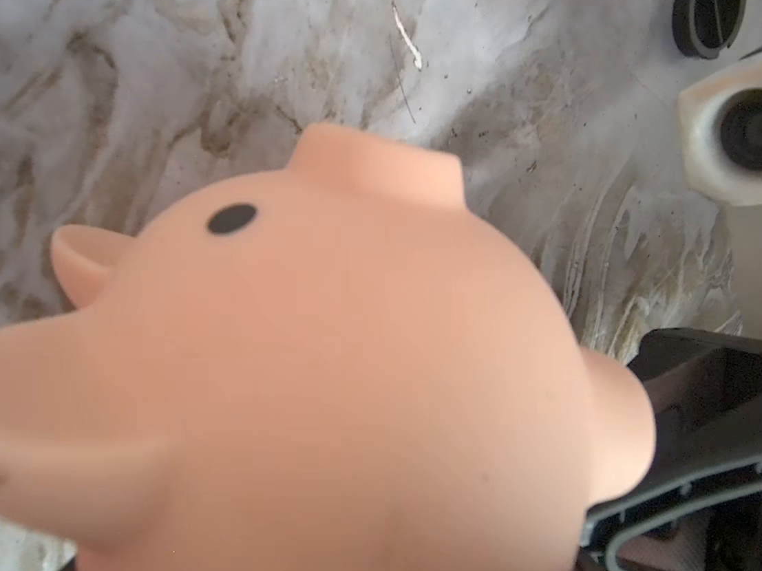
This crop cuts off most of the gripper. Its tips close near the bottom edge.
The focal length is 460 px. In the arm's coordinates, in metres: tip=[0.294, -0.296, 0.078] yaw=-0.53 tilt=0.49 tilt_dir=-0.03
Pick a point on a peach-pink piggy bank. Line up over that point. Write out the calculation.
Peach-pink piggy bank: pixel (269, 434)
Where the gripper would land: (249, 421)
Error right in the picture ≈ -0.020 m (measured in the arm's xy plane; from this camera angle, the point appears right of the landing spot)
Error up in the picture ≈ 0.044 m (measured in the arm's xy plane; from this camera angle, the point appears below the landing spot)
Picture right, in the arm's axes = (cos(yaw), sin(yaw)) = (cos(-0.53), sin(-0.53)) = (0.863, -0.506)
Picture up, in the arm's axes = (-sin(yaw), cos(yaw)) = (0.506, 0.863)
Move = error right × picture right + error up × picture up = -0.020 × (0.863, -0.506) + 0.044 × (0.506, 0.863) = (0.005, 0.048) m
Target = tip + move = (0.294, -0.296) + (0.005, 0.048) = (0.299, -0.248) m
Distance to move = √(0.005² + 0.048²) = 0.048 m
Lined up to begin with (within 0.02 m)? 0.048 ≥ 0.02, so no
